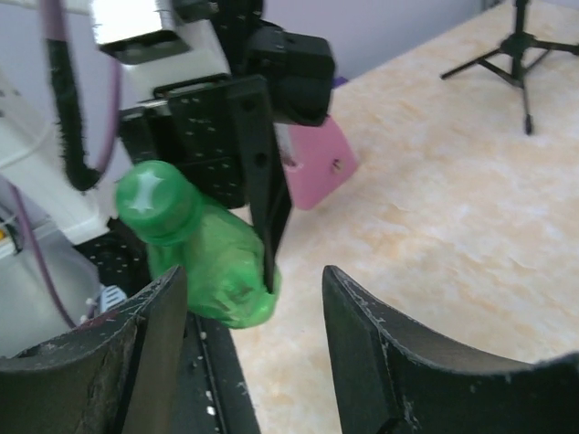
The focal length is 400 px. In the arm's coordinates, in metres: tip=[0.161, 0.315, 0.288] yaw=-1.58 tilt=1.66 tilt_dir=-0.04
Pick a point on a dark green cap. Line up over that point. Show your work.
Dark green cap: at (159, 205)
Going straight down, the gripper lands: below the image
Offset right in the image ≈ -0.029 m
Offset up in the image ≈ 0.020 m
Image right, in the arm's axes = (cos(yaw), sin(yaw)) = (cos(-1.58), sin(-1.58)) = (-0.009, -1.000)
Image up, in the arm's axes = (-sin(yaw), cos(yaw)) = (1.000, -0.009)
Move = offset right × image right + offset up × image up = -0.029 × (-0.009, -1.000) + 0.020 × (1.000, -0.009) = (0.020, 0.029) m
New position = tip + move = (0.161, 0.315) + (0.020, 0.029) = (0.181, 0.344) m
Length of the move = √(0.020² + 0.029²) = 0.035 m
Lined up already (within 0.02 m)? 0.035 ≥ 0.02, so no
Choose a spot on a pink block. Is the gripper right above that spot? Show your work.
Pink block: at (323, 166)
Going straight down, the gripper lands: below the image
Offset right in the image ≈ 0.015 m
Offset up in the image ≈ 0.337 m
Image right, in the arm's axes = (cos(yaw), sin(yaw)) = (cos(-1.58), sin(-1.58)) = (-0.009, -1.000)
Image up, in the arm's axes = (-sin(yaw), cos(yaw)) = (1.000, -0.009)
Move = offset right × image right + offset up × image up = 0.015 × (-0.009, -1.000) + 0.337 × (1.000, -0.009) = (0.337, -0.018) m
New position = tip + move = (0.161, 0.315) + (0.337, -0.018) = (0.498, 0.297) m
Length of the move = √(0.337² + (-0.018)²) = 0.337 m
Lined up (within 0.02 m)? 0.337 ≥ 0.02, so no
